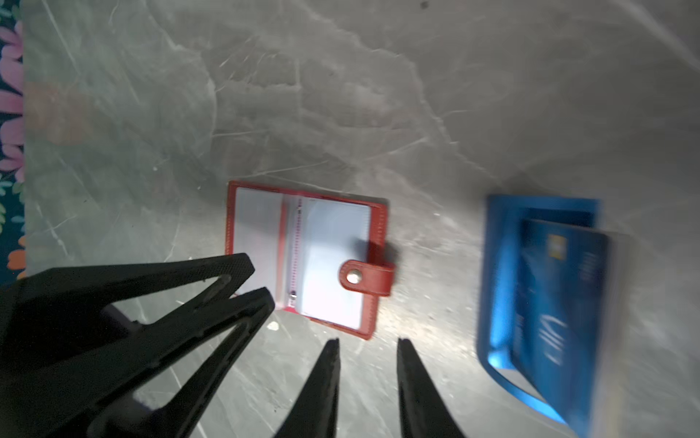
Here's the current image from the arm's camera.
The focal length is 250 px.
I want the depth gap: how far behind the spot at [568, 345] is the spot at [428, 218]?
=> by 6.5 cm
Along the viewing direction, how far away is the navy card near [557, 303]?
=> It's about 12.3 cm away.
Can you estimate how far the spot at [428, 218] is from the navy card near [557, 303]?
=> I'd say 8.5 cm.
I need to know which of the spot at [537, 222] and the spot at [354, 269] is farther from the camera.
=> The more distant is the spot at [354, 269].
Which lies at the greater depth: the spot at [579, 265] or the spot at [344, 117]?
=> The farther one is the spot at [344, 117].
How far does the spot at [489, 232] lie from the point of view of this shot?
=> It's roughly 16.7 cm from the lens.
